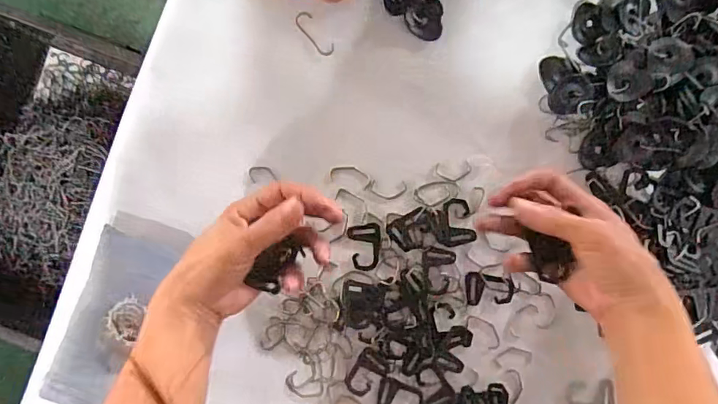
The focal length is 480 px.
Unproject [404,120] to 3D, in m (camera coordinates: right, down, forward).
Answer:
(0.042, -0.074, 0.442)

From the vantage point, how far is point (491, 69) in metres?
0.437

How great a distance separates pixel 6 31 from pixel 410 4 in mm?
502

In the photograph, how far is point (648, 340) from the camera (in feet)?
0.987

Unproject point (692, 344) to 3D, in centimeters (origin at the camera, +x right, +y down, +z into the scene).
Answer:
(20.8, 8.9, 29.0)

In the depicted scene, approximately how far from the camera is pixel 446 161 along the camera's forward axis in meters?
0.435

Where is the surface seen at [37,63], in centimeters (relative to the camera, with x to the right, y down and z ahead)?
(-41.3, -17.7, 63.2)

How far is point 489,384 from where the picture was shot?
1.395ft

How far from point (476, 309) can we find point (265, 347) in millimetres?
196

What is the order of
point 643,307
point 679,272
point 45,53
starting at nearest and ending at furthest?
point 643,307 < point 679,272 < point 45,53

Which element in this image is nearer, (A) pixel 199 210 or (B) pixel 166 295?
(B) pixel 166 295

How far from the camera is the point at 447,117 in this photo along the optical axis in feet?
1.439

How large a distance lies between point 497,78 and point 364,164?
0.467 feet

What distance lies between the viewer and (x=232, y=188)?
0.442 m

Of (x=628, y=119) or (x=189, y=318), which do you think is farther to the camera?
(x=628, y=119)

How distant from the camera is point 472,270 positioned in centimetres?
42.8

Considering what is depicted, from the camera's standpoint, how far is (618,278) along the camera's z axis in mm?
316

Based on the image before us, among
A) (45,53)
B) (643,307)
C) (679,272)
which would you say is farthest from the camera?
(45,53)

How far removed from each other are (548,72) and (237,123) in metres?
0.284

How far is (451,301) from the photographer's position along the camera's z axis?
42.8 centimetres

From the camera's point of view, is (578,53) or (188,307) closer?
(188,307)

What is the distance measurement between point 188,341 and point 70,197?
1.082 ft

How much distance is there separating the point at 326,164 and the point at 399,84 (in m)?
0.100
